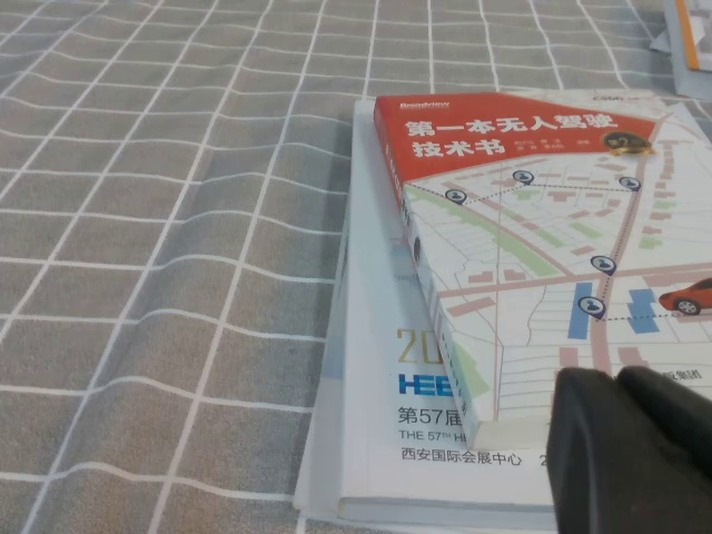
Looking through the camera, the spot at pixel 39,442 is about 258mm away.
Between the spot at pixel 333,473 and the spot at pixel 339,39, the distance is 415mm.
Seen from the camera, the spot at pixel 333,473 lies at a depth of 242mm.
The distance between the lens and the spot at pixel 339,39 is 560mm.
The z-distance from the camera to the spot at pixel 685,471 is 77mm.
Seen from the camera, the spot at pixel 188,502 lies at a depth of 236mm.
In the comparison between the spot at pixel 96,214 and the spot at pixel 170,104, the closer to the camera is the spot at pixel 96,214.
